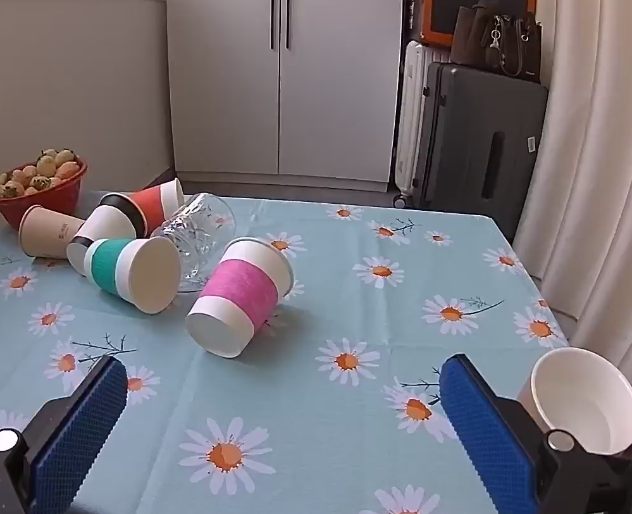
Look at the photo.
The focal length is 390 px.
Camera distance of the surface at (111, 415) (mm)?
It's about 88mm away.
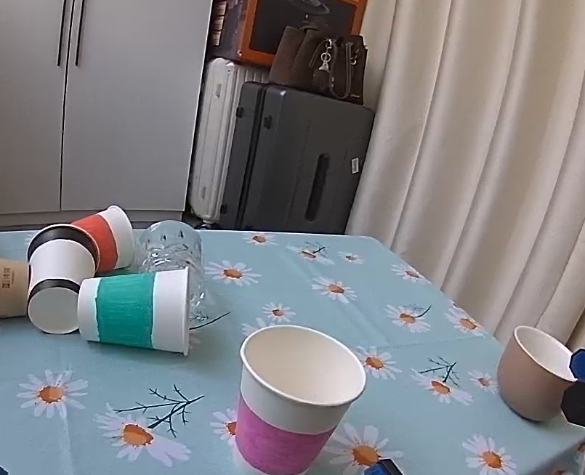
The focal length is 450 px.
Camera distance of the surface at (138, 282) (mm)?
It's about 349mm away.
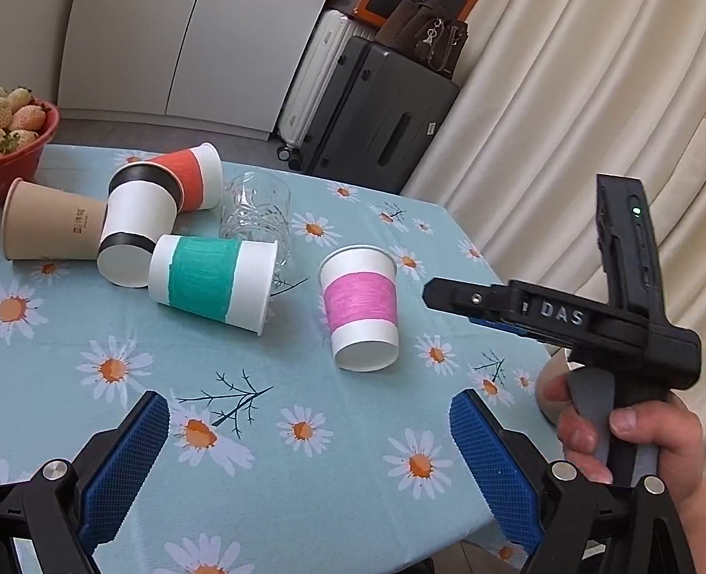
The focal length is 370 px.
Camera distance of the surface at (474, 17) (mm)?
It's about 1113mm away.
